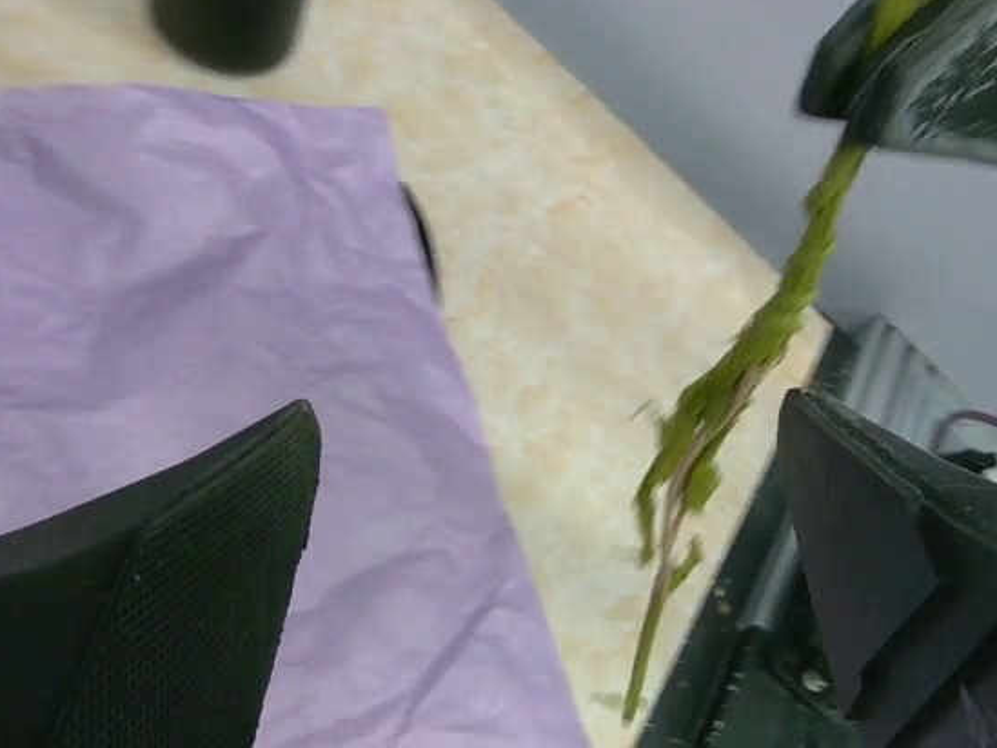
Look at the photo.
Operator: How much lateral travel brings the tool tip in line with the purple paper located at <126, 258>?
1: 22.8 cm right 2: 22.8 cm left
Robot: 2
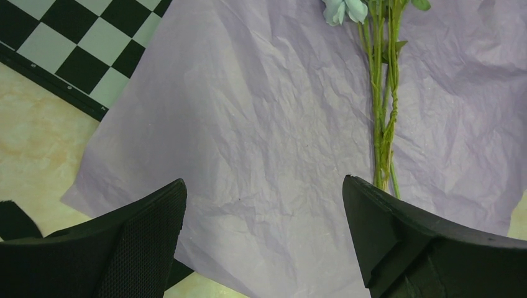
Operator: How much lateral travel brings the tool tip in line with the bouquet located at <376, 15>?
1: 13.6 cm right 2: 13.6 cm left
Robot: 1
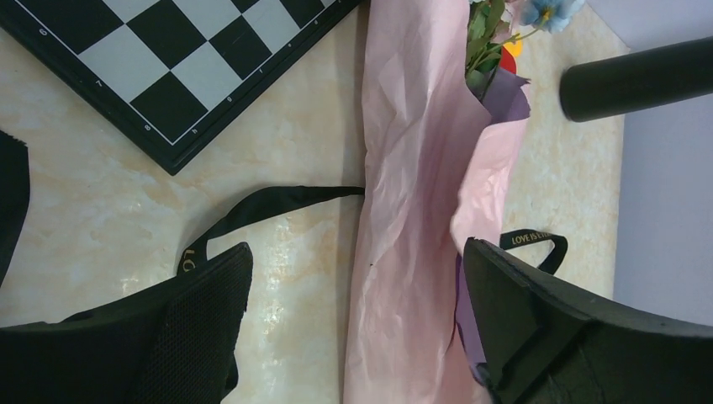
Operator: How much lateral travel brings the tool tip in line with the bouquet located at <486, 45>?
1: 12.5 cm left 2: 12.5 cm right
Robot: 2
